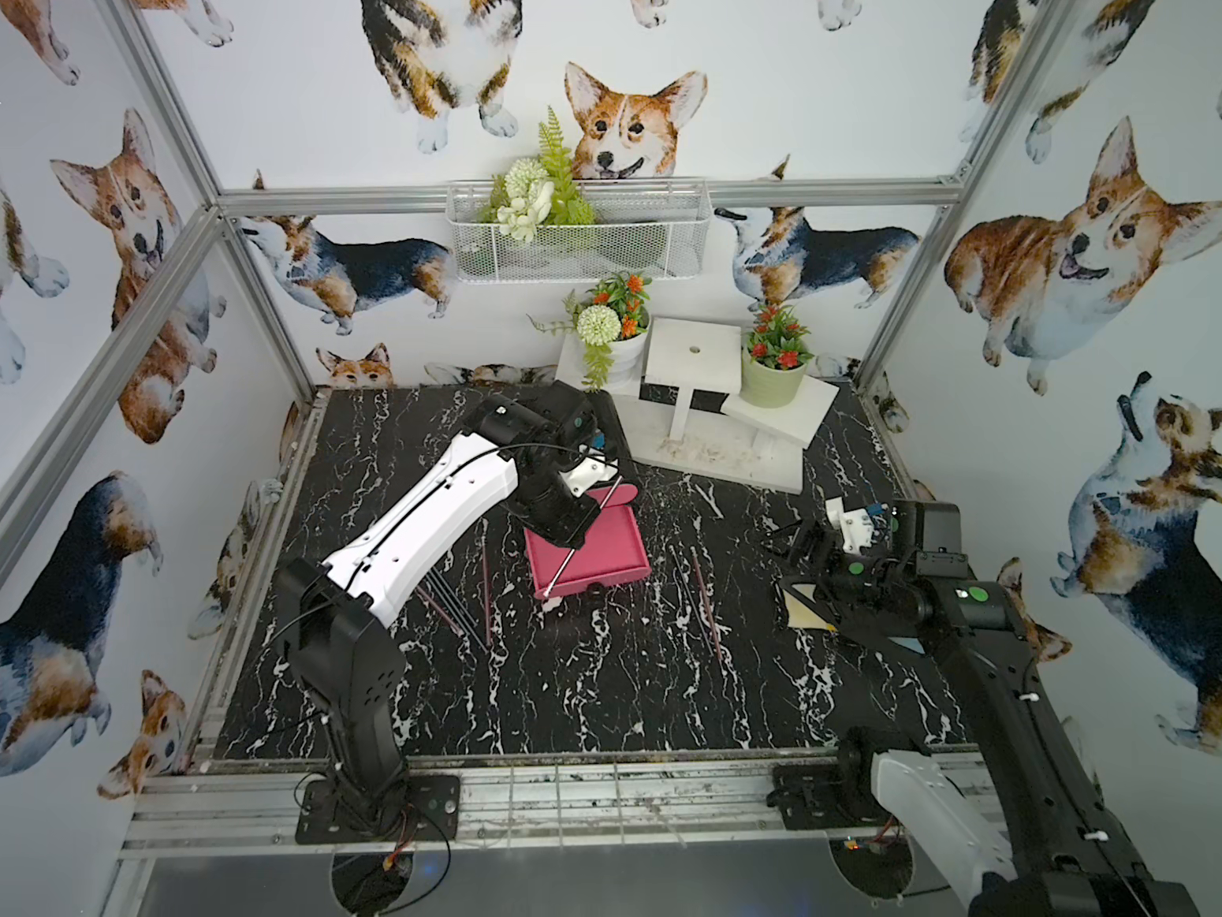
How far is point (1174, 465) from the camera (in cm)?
65.6
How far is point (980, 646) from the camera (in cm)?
50.7
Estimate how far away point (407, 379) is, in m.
1.276
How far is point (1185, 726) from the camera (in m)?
0.641
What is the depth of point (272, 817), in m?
0.761
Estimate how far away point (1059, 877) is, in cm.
38.7
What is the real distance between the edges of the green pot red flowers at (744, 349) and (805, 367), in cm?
9.6
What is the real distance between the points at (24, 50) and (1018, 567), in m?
1.419
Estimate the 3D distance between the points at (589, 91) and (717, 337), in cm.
42.2
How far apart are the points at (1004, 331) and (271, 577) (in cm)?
122.5
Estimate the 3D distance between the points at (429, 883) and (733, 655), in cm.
49.4
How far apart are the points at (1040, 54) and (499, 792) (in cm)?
122.1
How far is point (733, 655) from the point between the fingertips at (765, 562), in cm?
19.5
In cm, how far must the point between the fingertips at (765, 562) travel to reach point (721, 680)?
21.2
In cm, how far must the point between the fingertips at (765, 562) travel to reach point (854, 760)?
23.8
